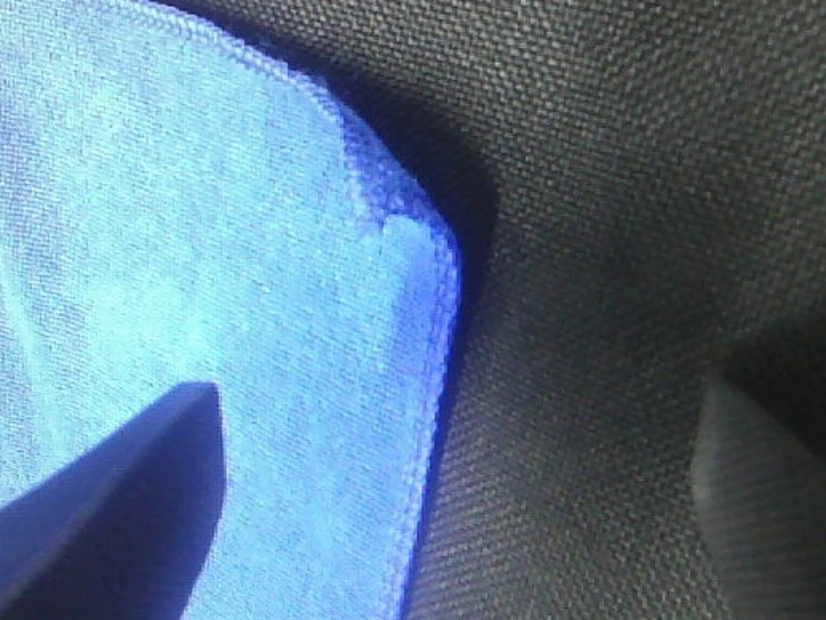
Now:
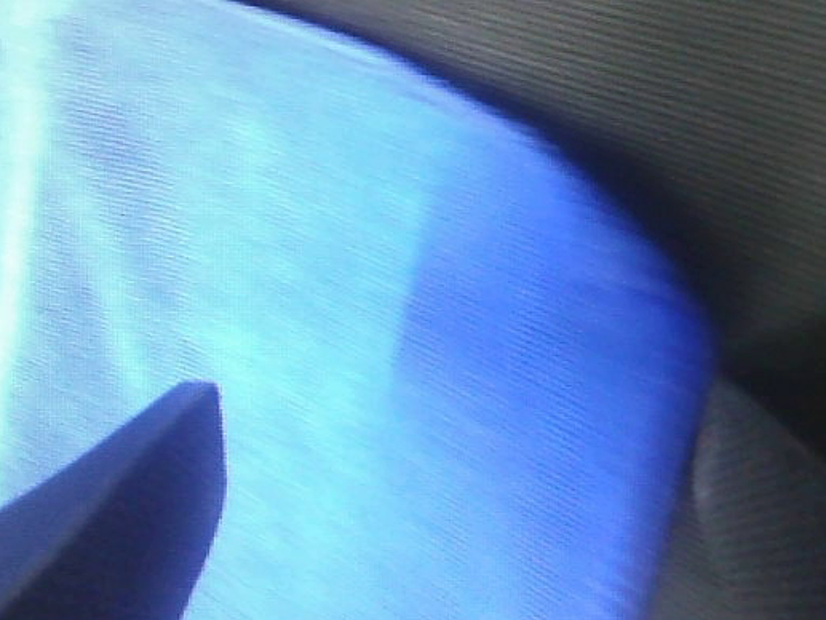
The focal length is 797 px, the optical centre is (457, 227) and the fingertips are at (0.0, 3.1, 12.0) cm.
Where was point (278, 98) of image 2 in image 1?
[128, 69]
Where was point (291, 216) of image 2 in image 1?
[146, 176]
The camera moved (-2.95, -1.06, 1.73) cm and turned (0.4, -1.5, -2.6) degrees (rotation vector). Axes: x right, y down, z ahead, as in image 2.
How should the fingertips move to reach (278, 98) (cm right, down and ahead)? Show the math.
In image 1: (128, 69)
Lens distortion: small
Without the rotation = (128, 69) rotated by (-0.4, 1.5, 2.6) degrees = (160, 62)
Disparity in x = 160 - 278 = -118 px
Pixels from centre = 160 - 457 = -297 px
Depth = (focal length * move right - pixels from centre * move ahead) / disparity = (797 * (-2.95) - (-297) * 1.73) / (-118) = (-2351.15 - (-513.81)) / (-118) = -1837.34 / (-118) = 15.6 cm
Right of the camera = (x - centre x) * depth / focal length = (278 - 457) * 15.6 / 797 = -3.5 cm
Down from the camera = (y - centre y) * depth / focal length = (98 - 227) * 15.6 / 797 = -2.5 cm
Offset = (right, down, depth) - fingertips = (-3.5, -2.5, 15.6) - (0.0, 3.1, 12.0) = (-3.5, -5.6, 3.6) cm
If I closed now, would that point be between the fingertips? no
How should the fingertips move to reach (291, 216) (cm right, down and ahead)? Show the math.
In image 1: (146, 176)
Lens distortion: small
Without the rotation = (146, 176) rotated by (-0.4, 1.5, 2.6) degrees = (172, 169)
Disparity in x = 172 - 291 = -119 px
Pixels from centre = 172 - 457 = -285 px
Depth = (focal length * move right - pixels from centre * move ahead) / disparity = (797 * (-2.95) - (-285) * 1.73) / (-119) = (-2351.15 - (-493.05)) / (-119) = -1858.1 / (-119) = 15.6 cm
Right of the camera = (x - centre x) * depth / focal length = (291 - 457) * 15.6 / 797 = -3.2 cm
Down from the camera = (y - centre y) * depth / focal length = (216 - 227) * 15.6 / 797 = -0.2 cm
Offset = (right, down, depth) - fingertips = (-3.2, -0.2, 15.6) - (0.0, 3.1, 12.0) = (-3.2, -3.3, 3.6) cm
If I closed now, would that point be between the fingertips? no
